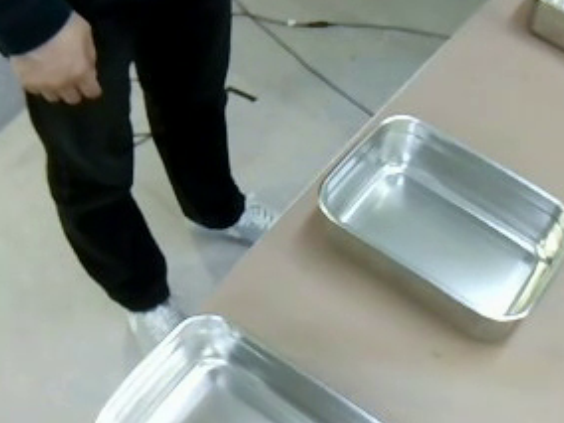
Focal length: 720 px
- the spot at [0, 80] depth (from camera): 1.962 m
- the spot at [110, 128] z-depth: 1.024 m
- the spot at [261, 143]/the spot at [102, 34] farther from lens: the spot at [261, 143]
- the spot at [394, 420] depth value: 0.498 m
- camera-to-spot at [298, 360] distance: 0.524 m
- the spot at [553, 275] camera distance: 0.512 m
